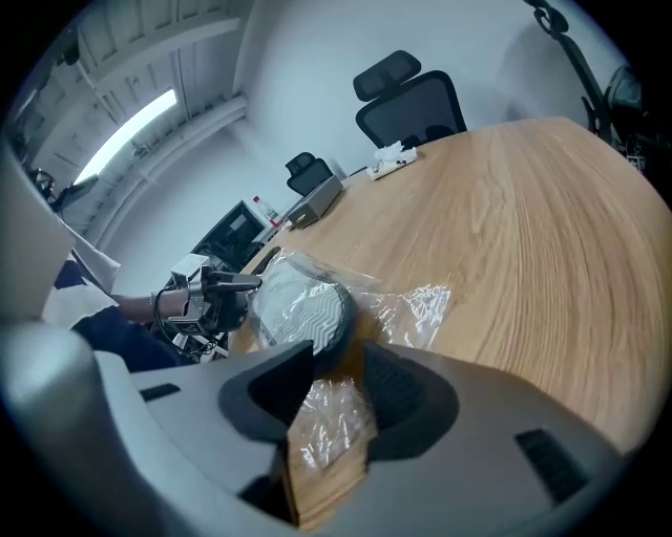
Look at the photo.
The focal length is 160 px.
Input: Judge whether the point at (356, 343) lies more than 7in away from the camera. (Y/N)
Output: N
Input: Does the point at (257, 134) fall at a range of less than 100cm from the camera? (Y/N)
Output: N
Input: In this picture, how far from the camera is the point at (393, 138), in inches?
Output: Its depth is about 26.3in.
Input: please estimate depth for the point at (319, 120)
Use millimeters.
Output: About 1279mm from the camera.
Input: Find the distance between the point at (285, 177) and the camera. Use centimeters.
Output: I'd estimate 232.2cm.
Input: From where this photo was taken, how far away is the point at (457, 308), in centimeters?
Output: Somewhere near 9.2cm.
